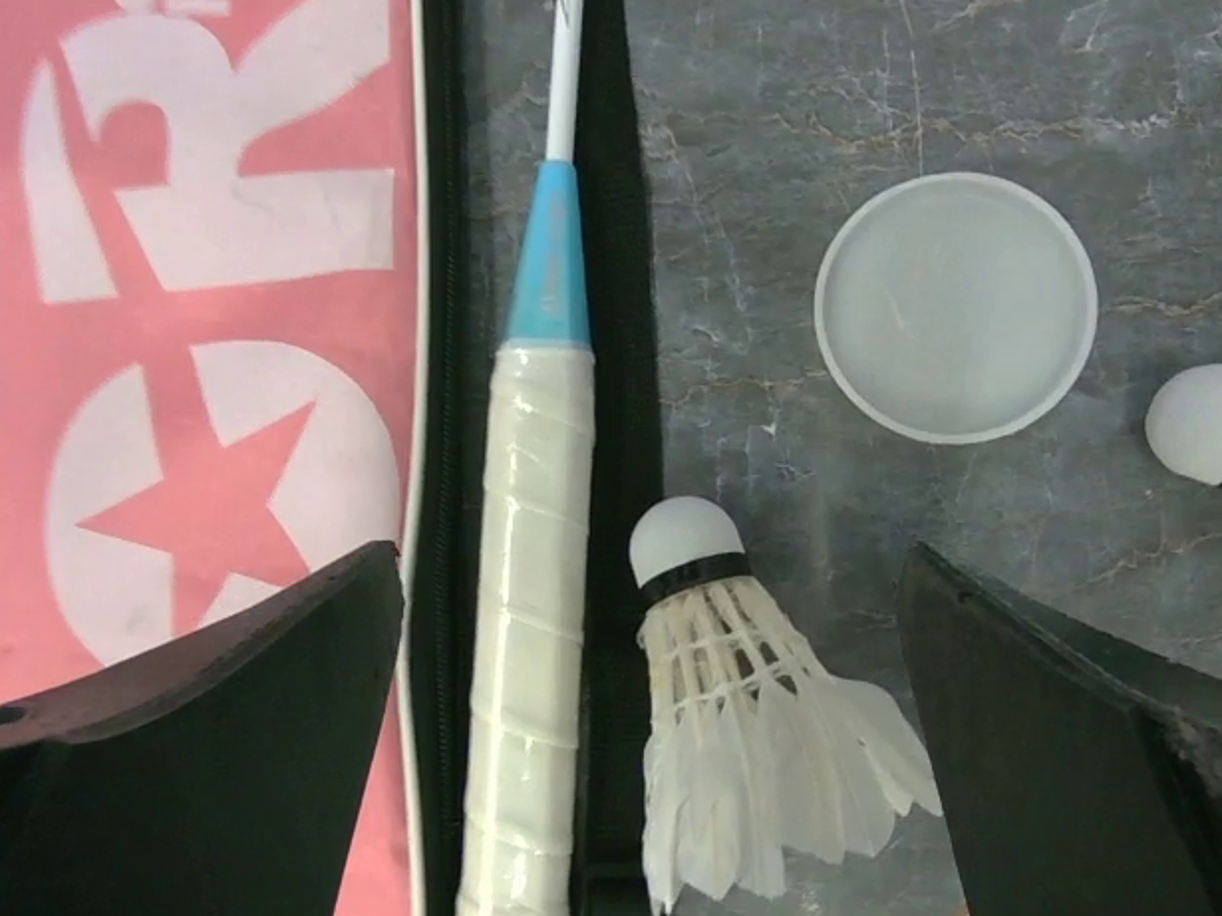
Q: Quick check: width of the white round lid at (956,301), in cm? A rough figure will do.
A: 7 centimetres, roughly.
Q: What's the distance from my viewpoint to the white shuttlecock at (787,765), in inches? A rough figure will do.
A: Looks like 7 inches.
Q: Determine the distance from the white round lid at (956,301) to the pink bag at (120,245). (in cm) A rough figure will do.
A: Straight line: 22 centimetres.
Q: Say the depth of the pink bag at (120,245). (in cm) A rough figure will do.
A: About 23 centimetres from the camera.
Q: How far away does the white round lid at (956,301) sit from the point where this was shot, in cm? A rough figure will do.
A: Roughly 21 centimetres.
